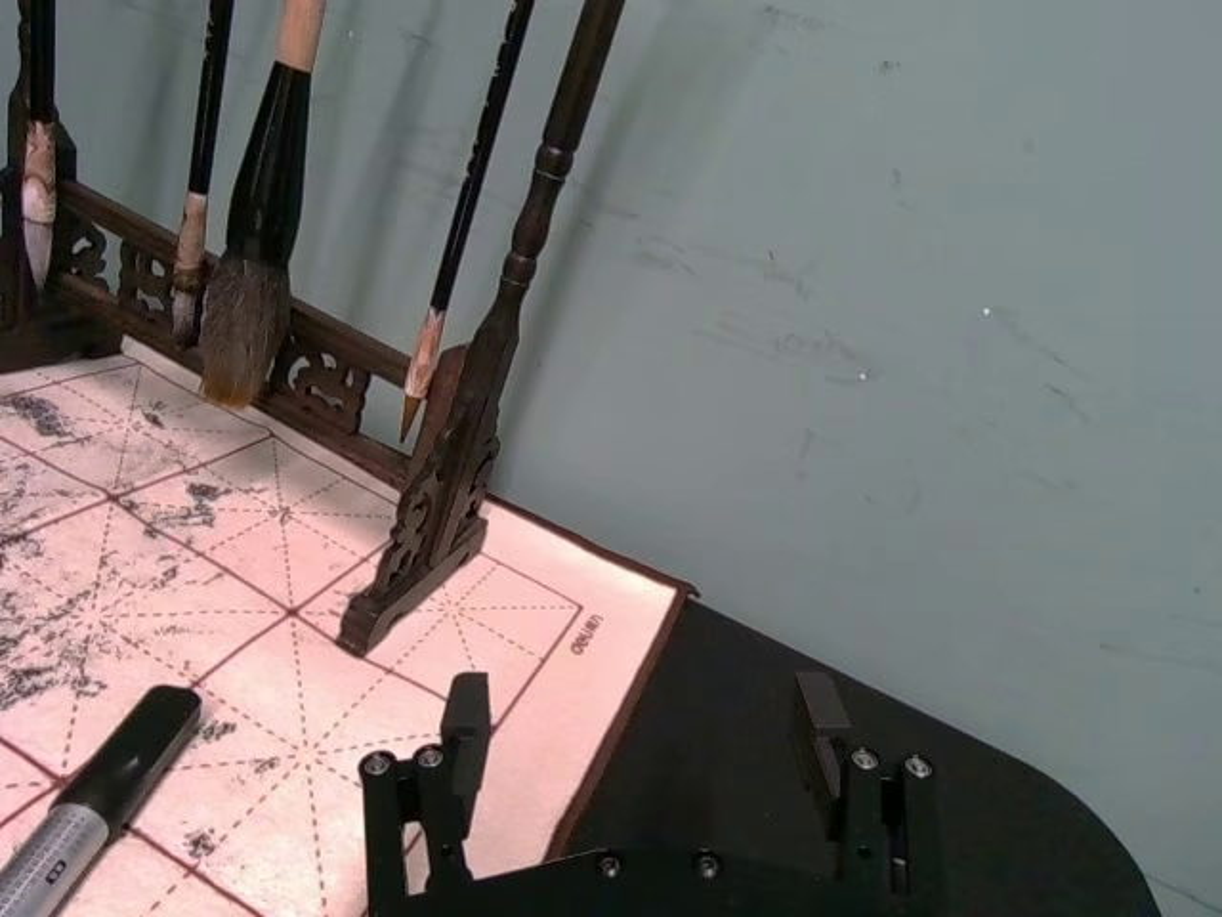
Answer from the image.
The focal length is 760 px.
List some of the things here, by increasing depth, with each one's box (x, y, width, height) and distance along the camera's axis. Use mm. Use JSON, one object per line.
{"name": "black and gray marker", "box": [0, 686, 202, 231], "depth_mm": 206}
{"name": "calligraphy brush", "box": [200, 0, 125, 409], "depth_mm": 295}
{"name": "calligraphy brush", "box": [172, 0, 61, 348], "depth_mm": 313}
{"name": "calligraphy practice mat", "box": [0, 342, 676, 575], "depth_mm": 320}
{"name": "calligraphy brush", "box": [21, 0, 36, 290], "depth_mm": 331}
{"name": "wooden brush stand", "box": [0, 0, 624, 655], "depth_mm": 435}

